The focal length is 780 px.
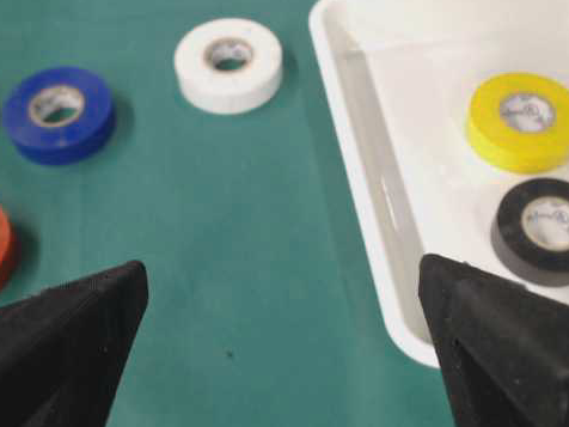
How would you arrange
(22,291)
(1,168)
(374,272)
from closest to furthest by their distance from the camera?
(374,272) < (22,291) < (1,168)

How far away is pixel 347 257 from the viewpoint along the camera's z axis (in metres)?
0.469

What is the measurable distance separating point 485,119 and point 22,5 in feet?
1.195

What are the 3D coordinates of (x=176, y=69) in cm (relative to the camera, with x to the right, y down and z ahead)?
(-7.5, -9.9, 54.1)

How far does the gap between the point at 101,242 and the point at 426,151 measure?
0.711ft

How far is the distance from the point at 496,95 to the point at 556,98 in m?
0.038

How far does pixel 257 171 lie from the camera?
1.671 feet

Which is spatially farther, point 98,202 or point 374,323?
point 98,202

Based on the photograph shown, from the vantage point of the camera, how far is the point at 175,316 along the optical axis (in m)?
0.450

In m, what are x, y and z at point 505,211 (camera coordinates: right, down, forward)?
(0.130, -0.001, 0.457)

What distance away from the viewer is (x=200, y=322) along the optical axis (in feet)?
1.468

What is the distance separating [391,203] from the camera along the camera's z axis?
0.488 meters

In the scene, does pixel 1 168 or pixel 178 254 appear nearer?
pixel 178 254

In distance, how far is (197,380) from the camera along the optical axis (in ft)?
1.399

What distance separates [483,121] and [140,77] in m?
0.242

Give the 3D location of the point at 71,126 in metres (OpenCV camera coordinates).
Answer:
(-0.140, -0.057, 0.514)

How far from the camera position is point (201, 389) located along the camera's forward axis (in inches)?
16.68

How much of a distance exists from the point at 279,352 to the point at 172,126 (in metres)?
0.185

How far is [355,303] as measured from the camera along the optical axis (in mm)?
451

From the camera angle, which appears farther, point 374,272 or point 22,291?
point 22,291

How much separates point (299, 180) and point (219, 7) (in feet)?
0.581

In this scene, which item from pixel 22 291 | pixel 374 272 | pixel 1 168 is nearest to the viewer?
pixel 374 272

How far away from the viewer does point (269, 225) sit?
1.589ft
